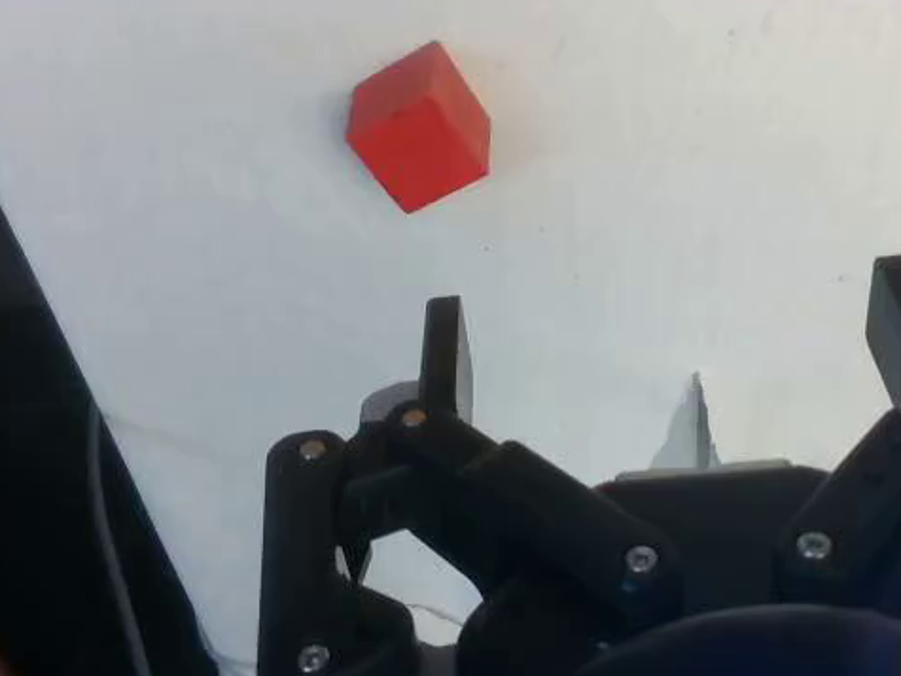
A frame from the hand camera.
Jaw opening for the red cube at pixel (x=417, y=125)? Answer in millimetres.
65 millimetres, roughly.
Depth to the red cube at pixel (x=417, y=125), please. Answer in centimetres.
Roughly 53.0 centimetres from the viewpoint.
